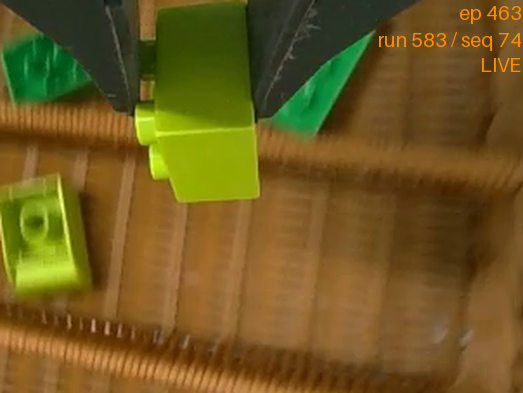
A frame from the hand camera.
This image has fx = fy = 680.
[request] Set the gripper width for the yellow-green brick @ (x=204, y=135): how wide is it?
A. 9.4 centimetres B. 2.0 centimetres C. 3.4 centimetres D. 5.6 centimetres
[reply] B. 2.0 centimetres
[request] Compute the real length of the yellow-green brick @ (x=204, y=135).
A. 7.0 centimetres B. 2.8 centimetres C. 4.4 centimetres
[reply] C. 4.4 centimetres
